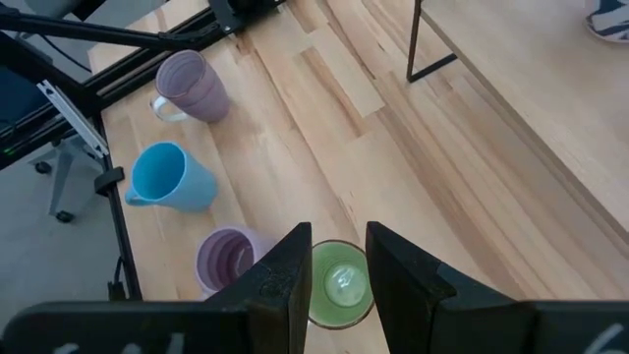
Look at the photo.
When passing the glazed green ceramic mug near [341, 296] over to the purple mug near [189, 84], does the object travel rightward in the photo? Answer: no
Wedging a spacer between the glazed green ceramic mug near [341, 296] and the white handle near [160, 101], should it be placed just right or left of the glazed green ceramic mug near [341, 296] in the image? Answer: left
Is the white handle less or more of a hazard to an arm working on the left side of the view than to one on the right? Answer: more
